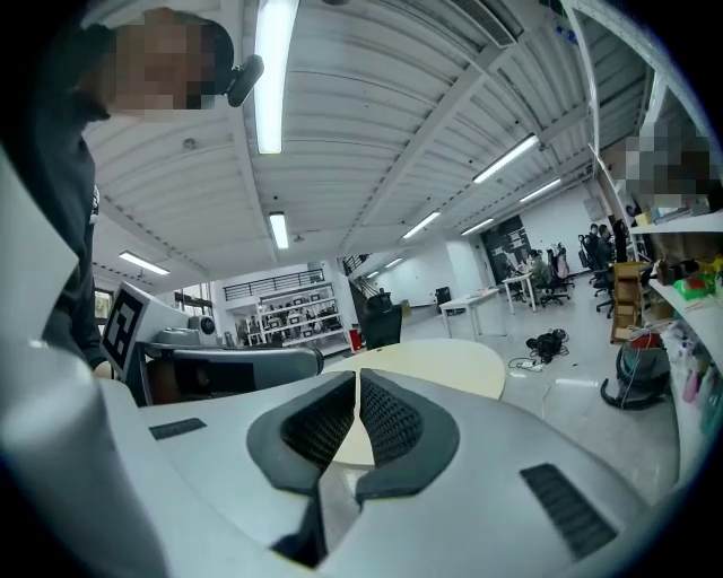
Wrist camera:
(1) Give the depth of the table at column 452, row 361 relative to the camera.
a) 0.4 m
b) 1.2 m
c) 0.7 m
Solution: c
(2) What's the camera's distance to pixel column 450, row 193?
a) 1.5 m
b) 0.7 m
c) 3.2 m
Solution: c
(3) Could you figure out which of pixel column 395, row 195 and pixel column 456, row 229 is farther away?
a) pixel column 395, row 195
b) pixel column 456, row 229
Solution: b
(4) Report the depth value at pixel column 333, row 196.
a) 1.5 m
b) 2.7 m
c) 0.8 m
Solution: b
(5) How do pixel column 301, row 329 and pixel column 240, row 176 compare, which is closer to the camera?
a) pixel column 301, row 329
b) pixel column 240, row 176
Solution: b
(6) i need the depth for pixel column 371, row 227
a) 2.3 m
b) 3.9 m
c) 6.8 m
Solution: b
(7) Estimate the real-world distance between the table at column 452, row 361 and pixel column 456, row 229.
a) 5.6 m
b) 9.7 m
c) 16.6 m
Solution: a
